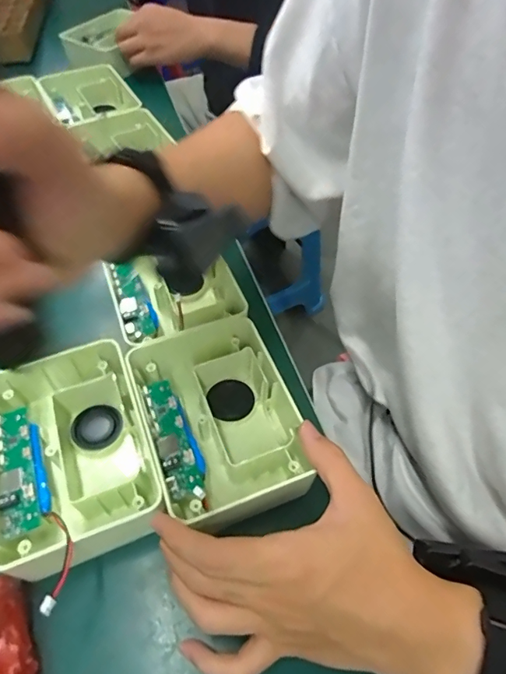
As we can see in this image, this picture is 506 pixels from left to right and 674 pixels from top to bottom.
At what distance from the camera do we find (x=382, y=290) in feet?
1.150

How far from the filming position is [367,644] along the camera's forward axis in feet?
0.801

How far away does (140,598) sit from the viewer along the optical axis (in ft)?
0.960

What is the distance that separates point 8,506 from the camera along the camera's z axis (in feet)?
0.950

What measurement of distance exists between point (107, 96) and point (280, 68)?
0.427 m

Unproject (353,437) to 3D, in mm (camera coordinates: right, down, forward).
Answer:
(107, 107, 478)

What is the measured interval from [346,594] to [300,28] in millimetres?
345

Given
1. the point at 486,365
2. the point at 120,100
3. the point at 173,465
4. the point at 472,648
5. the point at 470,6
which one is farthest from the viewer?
the point at 120,100

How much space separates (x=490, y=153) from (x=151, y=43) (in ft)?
1.984

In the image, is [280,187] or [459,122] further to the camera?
[280,187]

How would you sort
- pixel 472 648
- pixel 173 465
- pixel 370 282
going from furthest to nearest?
pixel 370 282, pixel 173 465, pixel 472 648

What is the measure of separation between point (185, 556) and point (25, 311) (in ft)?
0.502

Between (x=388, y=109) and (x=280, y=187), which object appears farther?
(x=280, y=187)

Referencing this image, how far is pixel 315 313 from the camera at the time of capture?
1343 millimetres

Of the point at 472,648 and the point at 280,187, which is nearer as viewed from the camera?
the point at 472,648

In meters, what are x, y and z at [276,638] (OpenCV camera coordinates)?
(0.013, 0.169, 0.250)

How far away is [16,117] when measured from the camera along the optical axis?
5.18 inches

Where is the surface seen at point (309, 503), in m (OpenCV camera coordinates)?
(0.040, 0.118, 0.316)

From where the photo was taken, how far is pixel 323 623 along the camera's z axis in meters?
0.240

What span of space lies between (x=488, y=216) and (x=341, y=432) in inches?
12.11

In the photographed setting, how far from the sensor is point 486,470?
0.993 ft

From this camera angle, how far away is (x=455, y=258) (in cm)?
26.3

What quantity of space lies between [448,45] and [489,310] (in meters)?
0.138
